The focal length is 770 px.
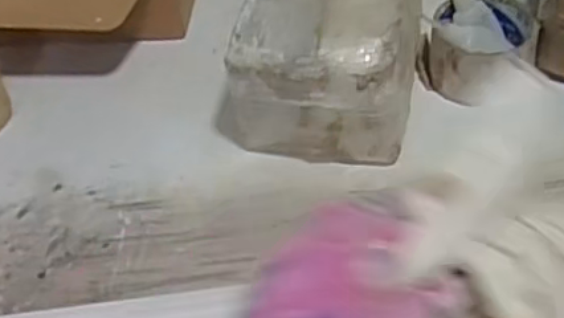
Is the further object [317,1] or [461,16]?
[461,16]

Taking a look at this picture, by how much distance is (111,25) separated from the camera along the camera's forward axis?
2.082ft

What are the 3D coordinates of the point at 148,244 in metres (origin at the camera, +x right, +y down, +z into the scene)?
(-0.095, 0.061, 0.559)

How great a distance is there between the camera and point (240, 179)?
0.59 meters

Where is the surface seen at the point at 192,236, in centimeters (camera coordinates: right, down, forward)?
(-6.4, 5.6, 56.0)

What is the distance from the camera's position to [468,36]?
23.99 inches

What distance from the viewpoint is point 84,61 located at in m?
0.74

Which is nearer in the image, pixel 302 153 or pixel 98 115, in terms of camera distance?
pixel 302 153

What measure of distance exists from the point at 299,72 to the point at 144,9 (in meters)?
0.20

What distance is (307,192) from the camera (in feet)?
1.86

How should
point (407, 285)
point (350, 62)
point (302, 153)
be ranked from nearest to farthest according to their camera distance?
point (407, 285) < point (350, 62) < point (302, 153)

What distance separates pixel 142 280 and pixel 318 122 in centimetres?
16.7

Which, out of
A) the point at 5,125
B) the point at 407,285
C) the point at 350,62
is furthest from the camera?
the point at 5,125

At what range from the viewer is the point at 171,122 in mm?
640

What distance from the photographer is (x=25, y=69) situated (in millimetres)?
724

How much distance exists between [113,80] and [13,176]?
0.414ft

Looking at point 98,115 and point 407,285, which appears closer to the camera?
point 407,285

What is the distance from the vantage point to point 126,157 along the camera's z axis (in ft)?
2.04

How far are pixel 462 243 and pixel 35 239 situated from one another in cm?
35.5

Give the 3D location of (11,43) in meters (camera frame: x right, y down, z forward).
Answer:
(-0.249, -0.107, 0.713)

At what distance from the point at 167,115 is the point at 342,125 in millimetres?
166

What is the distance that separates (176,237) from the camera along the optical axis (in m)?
0.56

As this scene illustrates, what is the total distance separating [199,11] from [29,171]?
0.766ft
